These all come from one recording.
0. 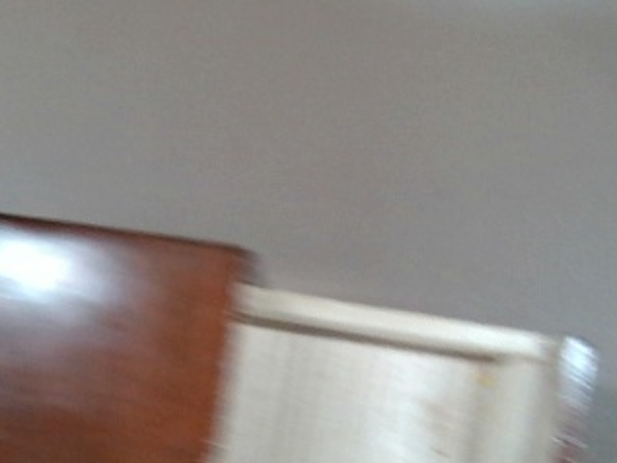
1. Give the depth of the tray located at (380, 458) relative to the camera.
38.7cm
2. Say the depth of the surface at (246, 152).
54.3cm
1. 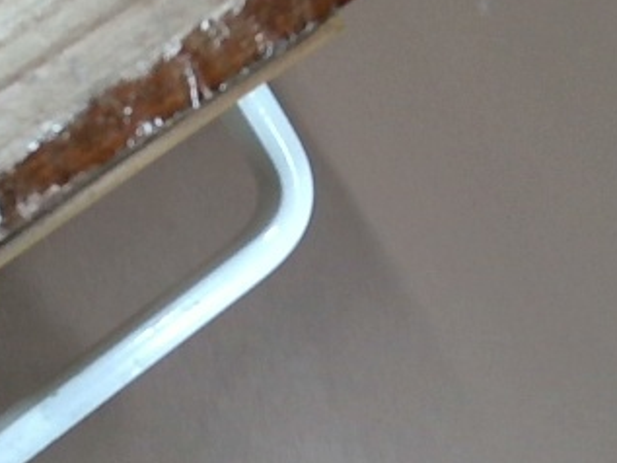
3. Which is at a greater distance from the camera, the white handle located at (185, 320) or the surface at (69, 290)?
The surface at (69, 290)
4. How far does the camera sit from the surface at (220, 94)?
11.0cm
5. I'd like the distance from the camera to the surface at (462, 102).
34.2cm
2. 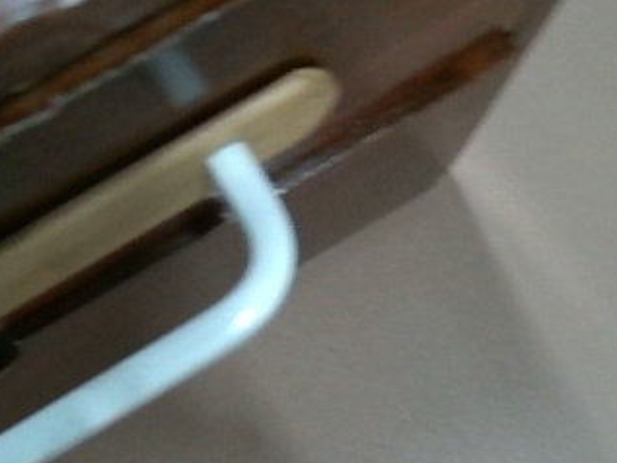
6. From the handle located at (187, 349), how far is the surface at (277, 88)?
4.8cm
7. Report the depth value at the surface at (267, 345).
28.6cm
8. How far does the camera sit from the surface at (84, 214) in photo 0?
53.5cm
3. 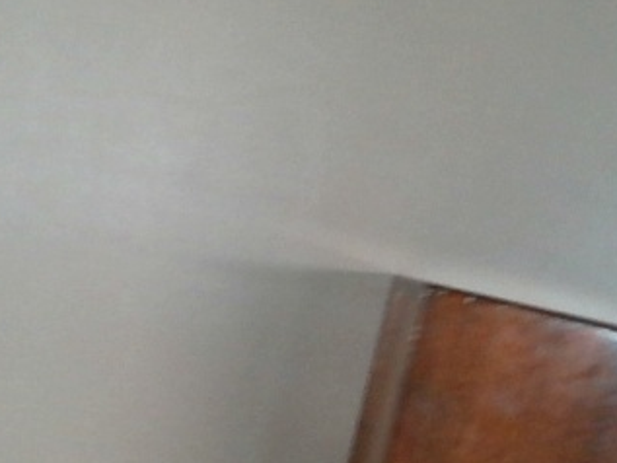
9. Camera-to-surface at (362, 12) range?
64.4cm
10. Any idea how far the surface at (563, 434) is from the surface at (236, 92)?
37.9cm
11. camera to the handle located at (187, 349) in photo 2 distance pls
12.7cm
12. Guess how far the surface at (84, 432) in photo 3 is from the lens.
63.5cm
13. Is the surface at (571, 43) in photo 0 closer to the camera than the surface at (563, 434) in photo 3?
No
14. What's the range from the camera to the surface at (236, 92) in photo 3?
64.4cm
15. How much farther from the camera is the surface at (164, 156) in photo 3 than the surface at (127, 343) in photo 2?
36.2cm
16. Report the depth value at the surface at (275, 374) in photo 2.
28.3cm
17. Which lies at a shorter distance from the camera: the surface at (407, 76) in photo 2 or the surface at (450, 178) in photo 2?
The surface at (407, 76) in photo 2
